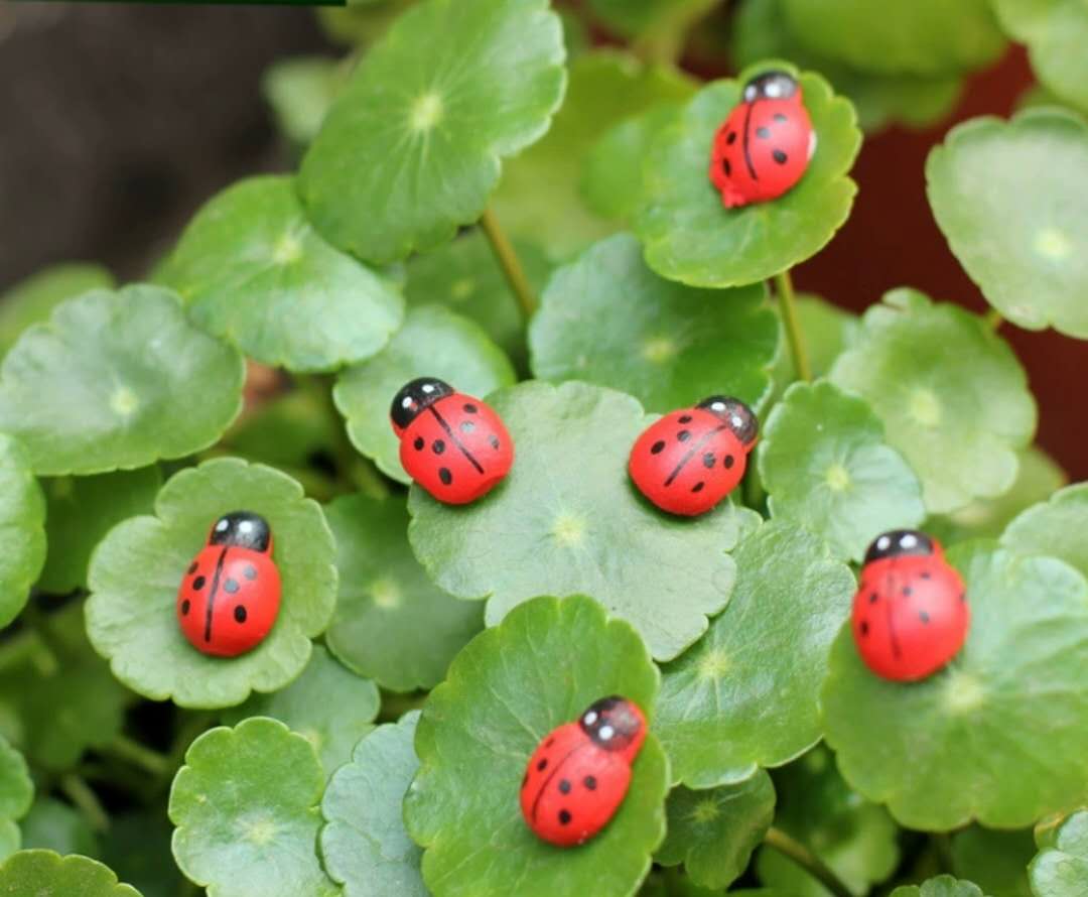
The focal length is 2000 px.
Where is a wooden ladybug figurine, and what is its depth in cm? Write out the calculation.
Position in the image: (582, 772)
Edges: (540, 837), (630, 701)
Apparent size = sqrt((630 - 540)**2 + (837 - 701)**2) = 163 px
Actual size ~ 1.2 cm
Depth = focal length * actual size / apparent size = 2000 * 1.2 / 163 = 14.7 cm
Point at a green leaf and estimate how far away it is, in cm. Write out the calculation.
Position in the image: (581, 522)
Edges: (415, 490), (731, 582)
Apparent size = sqrt((731 - 415)**2 + (582 - 490)**2) = 329 px
Actual size ~ 2.7 cm
Depth = focal length * actual size / apparent size = 2000 * 2.7 / 329 = 16.4 cm
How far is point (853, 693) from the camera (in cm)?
14.8
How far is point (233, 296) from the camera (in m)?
0.190
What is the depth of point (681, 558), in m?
0.163
